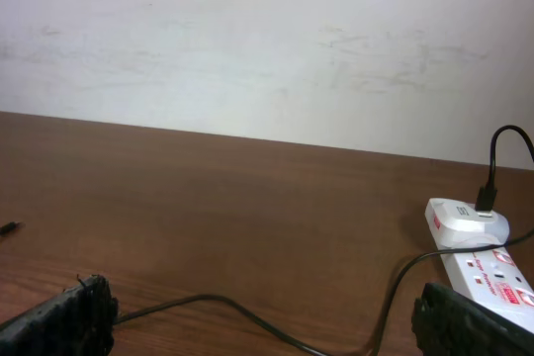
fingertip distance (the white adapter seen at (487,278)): 29.8 centimetres.
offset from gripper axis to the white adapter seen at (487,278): Right: 20.6 centimetres, then down: 14.1 centimetres.
